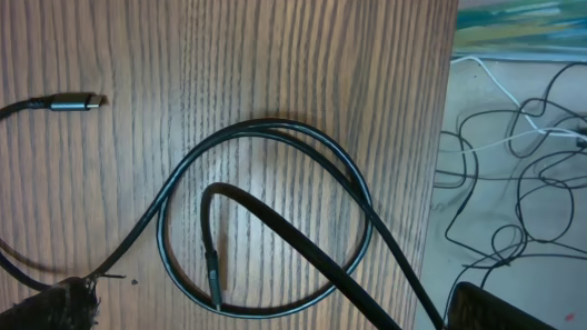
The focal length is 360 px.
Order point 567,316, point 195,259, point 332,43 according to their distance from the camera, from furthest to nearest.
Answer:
point 567,316, point 195,259, point 332,43

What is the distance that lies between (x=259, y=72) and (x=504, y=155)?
1036 millimetres

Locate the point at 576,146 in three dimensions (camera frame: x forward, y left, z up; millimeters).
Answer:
(1027, -781, 52)

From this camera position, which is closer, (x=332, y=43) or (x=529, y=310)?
(x=332, y=43)

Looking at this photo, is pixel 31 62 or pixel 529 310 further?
pixel 529 310

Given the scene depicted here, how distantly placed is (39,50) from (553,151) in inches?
47.29

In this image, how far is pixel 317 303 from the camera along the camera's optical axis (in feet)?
0.736

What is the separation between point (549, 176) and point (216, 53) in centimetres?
114.2

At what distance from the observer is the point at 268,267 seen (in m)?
0.222

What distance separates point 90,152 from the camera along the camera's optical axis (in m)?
0.214

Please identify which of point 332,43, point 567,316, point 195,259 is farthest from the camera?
point 567,316

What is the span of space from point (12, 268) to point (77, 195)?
0.235 ft

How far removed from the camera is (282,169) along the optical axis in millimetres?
210

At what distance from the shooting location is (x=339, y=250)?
21.7 cm

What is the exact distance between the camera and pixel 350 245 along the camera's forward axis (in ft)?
0.710

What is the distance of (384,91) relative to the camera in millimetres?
200

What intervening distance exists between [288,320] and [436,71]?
0.563 feet

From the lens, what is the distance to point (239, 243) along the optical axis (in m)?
0.220

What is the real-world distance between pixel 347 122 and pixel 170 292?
0.154 m

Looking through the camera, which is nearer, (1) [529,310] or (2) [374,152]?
(2) [374,152]

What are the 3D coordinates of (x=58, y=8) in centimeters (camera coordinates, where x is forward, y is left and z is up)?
(20.0, 13.5, 9.0)

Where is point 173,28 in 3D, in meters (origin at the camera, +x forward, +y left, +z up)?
(0.199, 0.067, 0.077)

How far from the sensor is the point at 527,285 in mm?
1108
